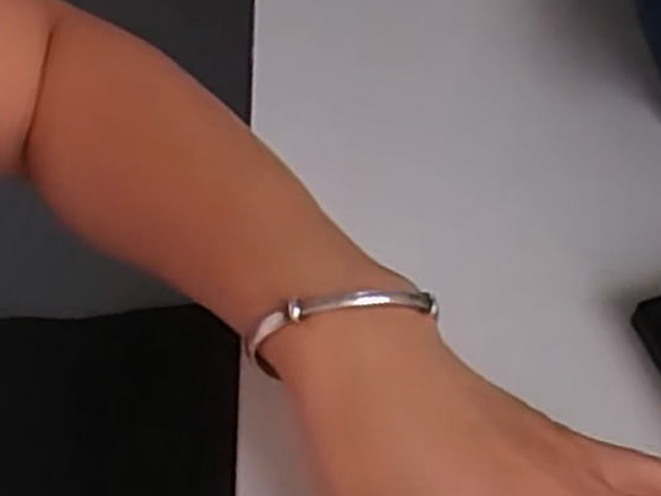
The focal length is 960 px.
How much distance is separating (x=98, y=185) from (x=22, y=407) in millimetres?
331

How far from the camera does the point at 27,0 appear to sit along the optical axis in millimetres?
383

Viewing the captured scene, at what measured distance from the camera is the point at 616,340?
1.294ft

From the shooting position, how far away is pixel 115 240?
1.242 ft

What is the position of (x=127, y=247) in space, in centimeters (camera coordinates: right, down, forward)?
(-8.0, -0.1, 37.7)

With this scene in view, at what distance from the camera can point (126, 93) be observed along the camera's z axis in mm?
361

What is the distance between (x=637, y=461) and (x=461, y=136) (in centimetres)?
57.4

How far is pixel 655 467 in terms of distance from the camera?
1.032ft

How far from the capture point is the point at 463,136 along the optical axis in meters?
0.862

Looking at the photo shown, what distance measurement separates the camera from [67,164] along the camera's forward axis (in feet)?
1.217

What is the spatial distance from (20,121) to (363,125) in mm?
535

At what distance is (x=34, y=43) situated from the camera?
1.238ft

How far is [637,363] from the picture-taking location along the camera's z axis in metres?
0.387

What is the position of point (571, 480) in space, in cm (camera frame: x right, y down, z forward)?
(7.2, 6.9, 29.1)

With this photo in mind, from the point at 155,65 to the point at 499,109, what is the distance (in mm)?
502

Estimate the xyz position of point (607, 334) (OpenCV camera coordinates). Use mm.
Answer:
(114, 35, 397)

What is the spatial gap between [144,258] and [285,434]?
3.54 inches
